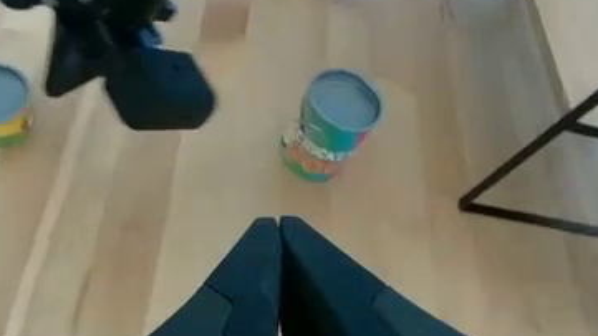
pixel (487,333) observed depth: 0.47 m
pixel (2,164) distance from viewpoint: 0.40 m
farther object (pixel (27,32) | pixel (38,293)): Pixel (27,32)
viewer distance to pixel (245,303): 0.07 m
